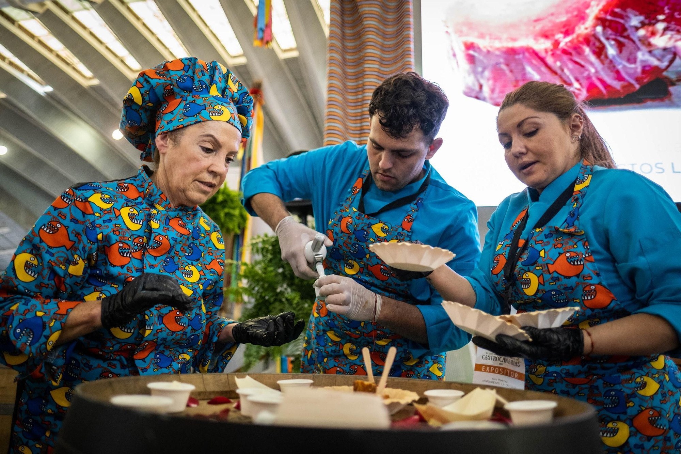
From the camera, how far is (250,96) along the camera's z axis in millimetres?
1873

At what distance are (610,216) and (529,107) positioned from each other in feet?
1.42

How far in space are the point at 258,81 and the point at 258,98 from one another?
0.93ft

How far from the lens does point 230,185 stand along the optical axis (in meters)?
8.30

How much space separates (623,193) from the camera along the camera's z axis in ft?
4.49

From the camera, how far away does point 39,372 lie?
1.27m

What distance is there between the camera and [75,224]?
4.55ft

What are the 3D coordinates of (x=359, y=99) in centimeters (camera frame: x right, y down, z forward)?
(15, -100, 395)

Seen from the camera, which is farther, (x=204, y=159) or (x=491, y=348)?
(x=204, y=159)

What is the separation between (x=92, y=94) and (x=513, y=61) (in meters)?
7.27

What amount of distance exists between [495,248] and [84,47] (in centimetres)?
818

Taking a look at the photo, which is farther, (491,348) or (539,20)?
(539,20)

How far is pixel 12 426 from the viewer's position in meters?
1.41

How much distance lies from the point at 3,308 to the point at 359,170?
1267 mm

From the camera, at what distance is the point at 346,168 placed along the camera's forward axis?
80.0 inches

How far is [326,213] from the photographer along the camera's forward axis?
6.62 feet

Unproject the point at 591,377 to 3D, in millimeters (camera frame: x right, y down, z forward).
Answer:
(661, 396, 1321)

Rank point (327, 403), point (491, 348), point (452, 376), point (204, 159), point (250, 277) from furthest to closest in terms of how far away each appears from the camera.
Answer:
1. point (250, 277)
2. point (452, 376)
3. point (204, 159)
4. point (491, 348)
5. point (327, 403)

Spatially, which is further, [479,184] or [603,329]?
[479,184]

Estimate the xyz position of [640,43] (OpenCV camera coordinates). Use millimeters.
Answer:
(2178, -1327, 3635)

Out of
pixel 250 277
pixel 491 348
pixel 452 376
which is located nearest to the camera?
pixel 491 348

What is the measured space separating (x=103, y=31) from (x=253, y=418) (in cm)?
848

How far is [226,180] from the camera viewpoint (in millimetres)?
8062
